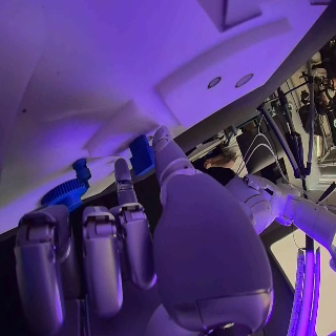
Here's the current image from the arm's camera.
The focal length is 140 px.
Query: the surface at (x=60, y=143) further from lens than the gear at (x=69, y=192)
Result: no
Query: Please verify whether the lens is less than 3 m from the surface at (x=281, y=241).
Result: yes
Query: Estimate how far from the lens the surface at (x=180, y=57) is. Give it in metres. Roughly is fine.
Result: roughly 0.08 m
